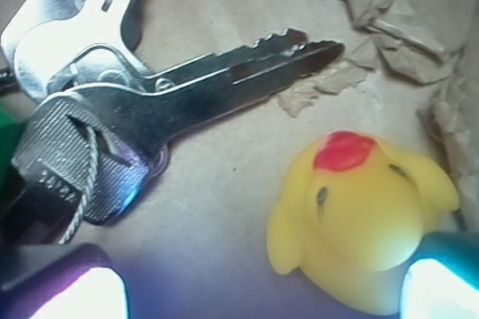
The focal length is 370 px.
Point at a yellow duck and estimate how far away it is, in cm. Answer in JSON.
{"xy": [358, 219], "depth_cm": 6.5}
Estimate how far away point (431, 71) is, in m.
0.080
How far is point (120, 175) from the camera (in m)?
0.074
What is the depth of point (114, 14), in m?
0.078
